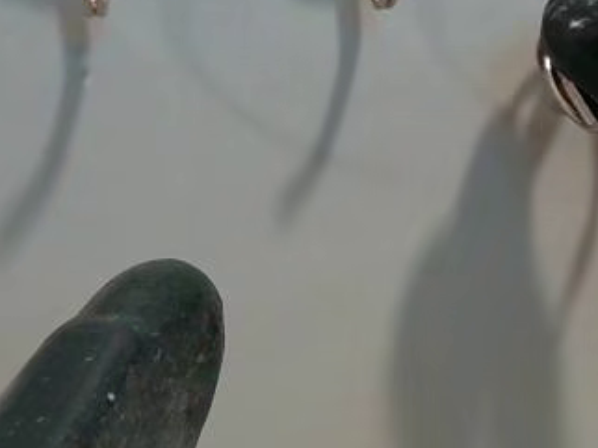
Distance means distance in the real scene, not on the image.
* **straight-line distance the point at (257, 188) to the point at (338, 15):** 5cm.
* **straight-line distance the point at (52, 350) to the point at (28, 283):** 11cm.
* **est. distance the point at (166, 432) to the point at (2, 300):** 11cm.
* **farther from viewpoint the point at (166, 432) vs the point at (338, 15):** The point at (338, 15).
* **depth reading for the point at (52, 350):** 8cm.
